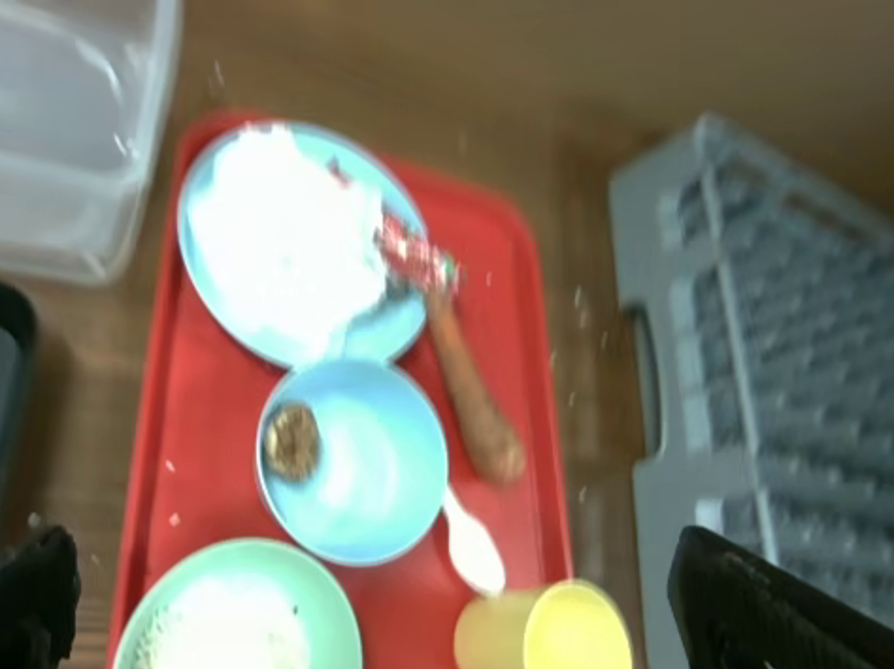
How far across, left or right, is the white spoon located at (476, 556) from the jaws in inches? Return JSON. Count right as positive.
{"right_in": 2.5}
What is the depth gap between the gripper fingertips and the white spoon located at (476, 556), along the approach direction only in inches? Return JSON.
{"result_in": 8.9}
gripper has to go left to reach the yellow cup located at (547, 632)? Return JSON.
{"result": false}
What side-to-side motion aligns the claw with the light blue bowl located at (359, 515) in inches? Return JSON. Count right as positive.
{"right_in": -0.5}
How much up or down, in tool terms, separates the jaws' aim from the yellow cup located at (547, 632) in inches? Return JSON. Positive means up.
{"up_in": -8.9}
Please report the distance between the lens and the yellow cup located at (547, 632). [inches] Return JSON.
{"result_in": 13.5}
